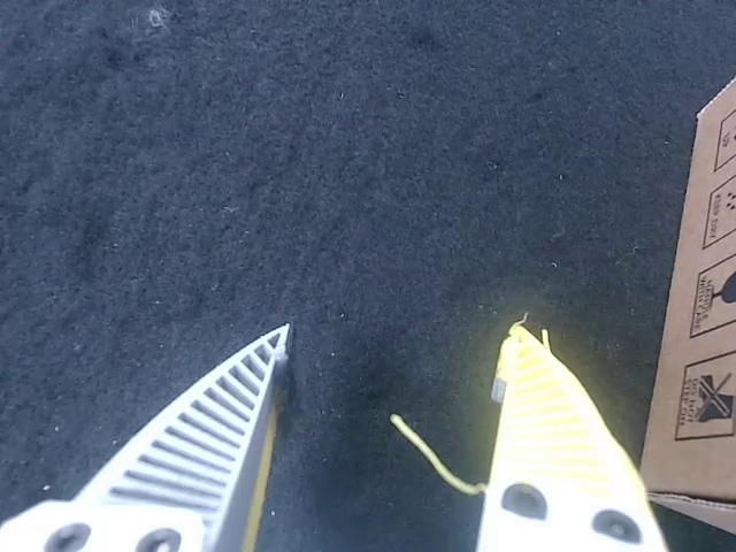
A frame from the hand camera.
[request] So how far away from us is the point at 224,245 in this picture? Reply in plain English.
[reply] The depth at the point at 224,245 is 0.200 m.
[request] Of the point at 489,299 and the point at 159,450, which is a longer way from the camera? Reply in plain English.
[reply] When the point at 489,299 and the point at 159,450 are compared by camera distance, the farther is the point at 489,299.
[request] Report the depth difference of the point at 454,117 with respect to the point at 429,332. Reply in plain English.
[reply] Relative to the camera, the point at 454,117 is deeper than the point at 429,332 by 0.044 m.
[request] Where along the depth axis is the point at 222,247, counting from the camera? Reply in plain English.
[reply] In camera coordinates, the point at 222,247 has a depth of 0.200 m.
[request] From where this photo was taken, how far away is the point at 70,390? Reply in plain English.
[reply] Looking through the camera, the point at 70,390 is about 0.175 m away.
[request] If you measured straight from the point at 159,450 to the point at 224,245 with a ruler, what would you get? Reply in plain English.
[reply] The direct distance between the point at 159,450 and the point at 224,245 works out to 0.116 m.
